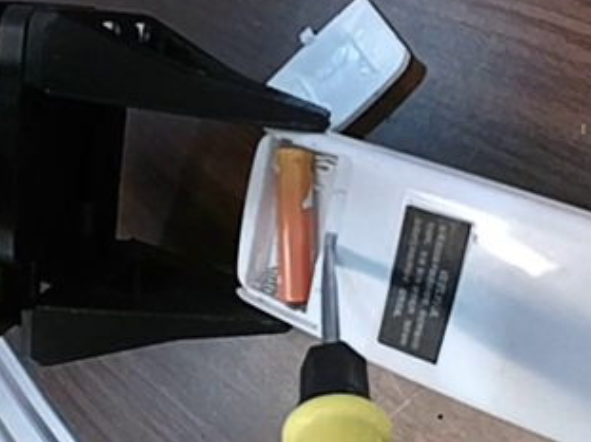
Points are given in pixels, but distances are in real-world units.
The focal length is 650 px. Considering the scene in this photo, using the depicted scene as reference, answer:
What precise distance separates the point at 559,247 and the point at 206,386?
0.148m

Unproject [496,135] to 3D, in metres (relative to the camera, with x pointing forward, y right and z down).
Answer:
(0.178, 0.058, -0.024)

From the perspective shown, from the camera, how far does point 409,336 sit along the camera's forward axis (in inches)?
6.09

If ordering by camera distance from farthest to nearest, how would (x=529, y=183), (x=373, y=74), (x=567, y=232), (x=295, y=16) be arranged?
1. (x=295, y=16)
2. (x=373, y=74)
3. (x=529, y=183)
4. (x=567, y=232)

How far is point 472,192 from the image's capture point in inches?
5.57

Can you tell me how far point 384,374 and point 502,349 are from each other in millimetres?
59

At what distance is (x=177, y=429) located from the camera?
24.1 centimetres

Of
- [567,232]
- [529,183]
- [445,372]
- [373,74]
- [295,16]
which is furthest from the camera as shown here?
[295,16]

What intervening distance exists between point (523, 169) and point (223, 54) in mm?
124

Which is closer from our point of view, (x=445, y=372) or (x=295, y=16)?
(x=445, y=372)

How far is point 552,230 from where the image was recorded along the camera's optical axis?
0.131 m

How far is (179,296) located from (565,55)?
0.436 ft

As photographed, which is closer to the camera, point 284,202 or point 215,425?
point 284,202

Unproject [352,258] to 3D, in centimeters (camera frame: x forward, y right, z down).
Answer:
(16.2, 1.4, 1.0)

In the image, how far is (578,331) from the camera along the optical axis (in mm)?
129

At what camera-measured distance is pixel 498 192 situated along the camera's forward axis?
0.139 metres

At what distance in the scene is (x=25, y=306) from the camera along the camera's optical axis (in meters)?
0.170

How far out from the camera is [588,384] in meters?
0.129

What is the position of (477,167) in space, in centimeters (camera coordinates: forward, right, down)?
(18.1, 5.3, -1.5)

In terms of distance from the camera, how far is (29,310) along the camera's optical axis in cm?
16.9

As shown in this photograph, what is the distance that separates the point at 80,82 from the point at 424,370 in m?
0.110

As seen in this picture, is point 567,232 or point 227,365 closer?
point 567,232

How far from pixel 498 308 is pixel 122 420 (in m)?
0.181
